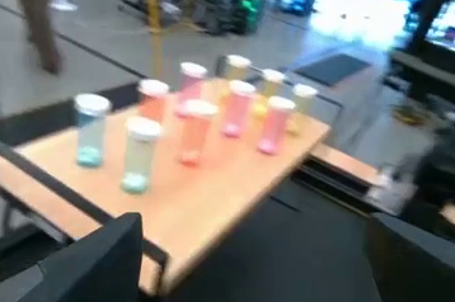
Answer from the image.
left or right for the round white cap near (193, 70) Left.
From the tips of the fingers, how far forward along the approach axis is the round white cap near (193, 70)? 39.2 centimetres.
